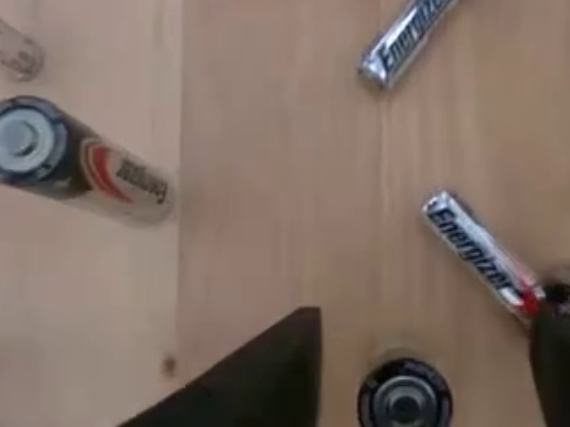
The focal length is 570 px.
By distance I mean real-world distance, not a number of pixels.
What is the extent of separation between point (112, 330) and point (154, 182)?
39 millimetres

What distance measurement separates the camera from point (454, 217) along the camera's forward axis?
5.01 inches

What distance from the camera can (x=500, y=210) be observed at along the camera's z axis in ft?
0.437

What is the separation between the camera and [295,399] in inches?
3.15

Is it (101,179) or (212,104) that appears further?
(212,104)

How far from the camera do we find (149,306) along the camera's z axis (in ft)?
0.475

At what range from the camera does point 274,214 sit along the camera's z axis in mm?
142

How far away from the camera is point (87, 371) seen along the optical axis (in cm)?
14.5

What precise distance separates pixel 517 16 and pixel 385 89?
0.040 m

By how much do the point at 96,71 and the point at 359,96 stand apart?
6.6 centimetres

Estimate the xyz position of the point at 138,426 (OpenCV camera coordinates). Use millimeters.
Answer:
(-16, 23, 65)

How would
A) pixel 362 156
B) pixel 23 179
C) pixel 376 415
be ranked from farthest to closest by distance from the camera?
pixel 362 156, pixel 376 415, pixel 23 179

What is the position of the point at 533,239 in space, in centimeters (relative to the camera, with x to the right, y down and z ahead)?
(6.0, 0.6, 13.1)

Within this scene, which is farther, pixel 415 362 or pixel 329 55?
pixel 329 55

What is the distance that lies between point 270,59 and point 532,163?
0.070m

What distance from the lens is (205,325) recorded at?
0.466ft

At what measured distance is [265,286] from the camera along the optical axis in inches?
5.54

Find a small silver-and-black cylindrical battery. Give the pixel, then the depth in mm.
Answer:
(405,403), 119 mm
